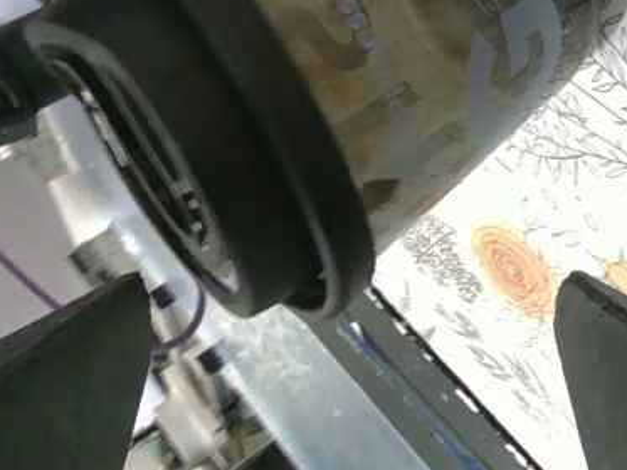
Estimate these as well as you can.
From the lens, the spot at pixel [599, 29] is about 6.7 inches away.
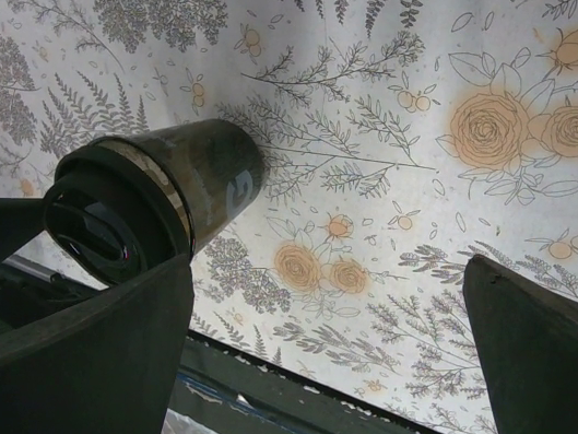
From the lens, the spot at pixel [493, 62] is about 9.0 inches away.
